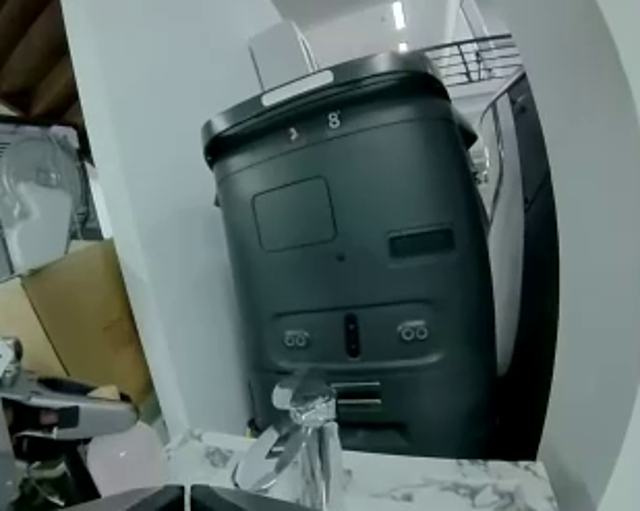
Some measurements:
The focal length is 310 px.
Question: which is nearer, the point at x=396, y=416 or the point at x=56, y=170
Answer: The point at x=396, y=416, it seems.

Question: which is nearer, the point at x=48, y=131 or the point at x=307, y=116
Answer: The point at x=307, y=116, it seems.

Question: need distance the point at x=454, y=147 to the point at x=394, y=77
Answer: I'd say 0.166 meters.

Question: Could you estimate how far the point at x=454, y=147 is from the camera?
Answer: 0.626 meters or so.

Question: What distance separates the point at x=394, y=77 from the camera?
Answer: Approximately 0.568 meters.

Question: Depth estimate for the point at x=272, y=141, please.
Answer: Roughly 0.643 meters from the viewpoint.

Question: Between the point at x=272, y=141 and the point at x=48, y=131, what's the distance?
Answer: Straight line: 1.443 meters.

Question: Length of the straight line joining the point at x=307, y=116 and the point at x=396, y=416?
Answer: Around 0.616 meters, point to point.

